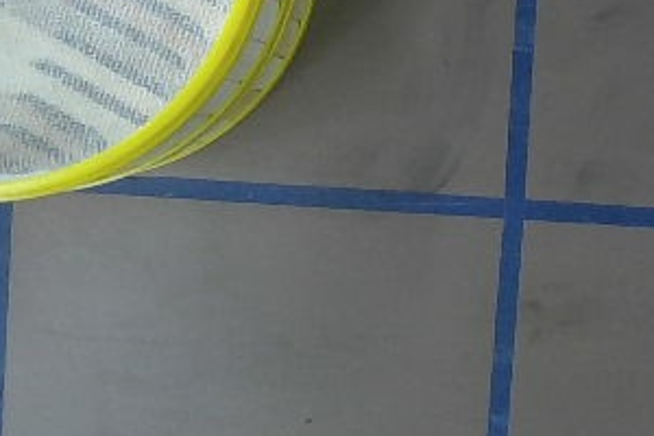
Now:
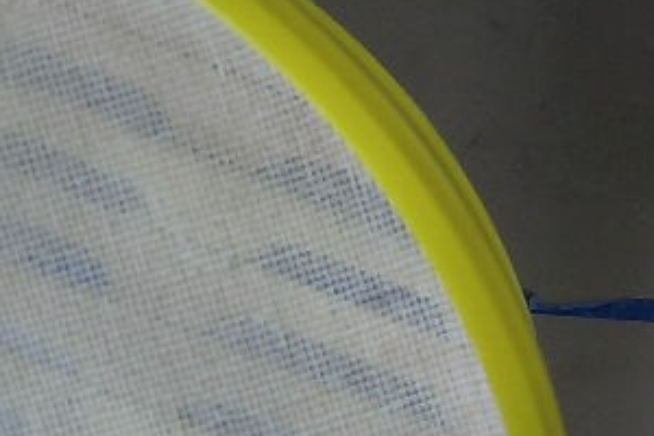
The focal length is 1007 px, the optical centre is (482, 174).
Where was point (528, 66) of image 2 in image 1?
out of view
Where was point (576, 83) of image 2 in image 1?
out of view
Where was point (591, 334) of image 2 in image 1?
out of view
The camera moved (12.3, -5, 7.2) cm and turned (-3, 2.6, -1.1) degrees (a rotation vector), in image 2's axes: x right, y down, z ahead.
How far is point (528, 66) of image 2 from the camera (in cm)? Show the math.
Match in image 1: out of view, so can't triangulate
Depth ≈ 41.1 cm
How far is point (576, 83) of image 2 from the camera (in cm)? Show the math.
Match in image 1: out of view, so can't triangulate
Depth ≈ 41.3 cm
